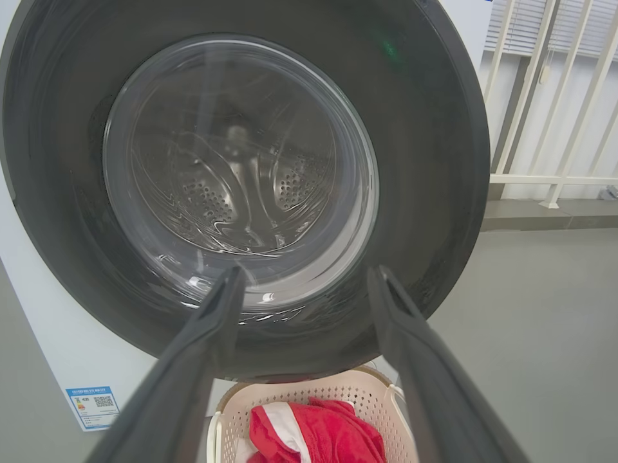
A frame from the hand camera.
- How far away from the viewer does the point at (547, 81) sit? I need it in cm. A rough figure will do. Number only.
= 135
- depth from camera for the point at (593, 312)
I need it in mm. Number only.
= 1087
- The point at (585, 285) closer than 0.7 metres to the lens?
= no
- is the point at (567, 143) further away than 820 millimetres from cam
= yes
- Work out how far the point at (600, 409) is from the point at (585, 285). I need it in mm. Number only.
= 739
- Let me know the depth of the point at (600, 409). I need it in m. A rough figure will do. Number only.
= 0.71
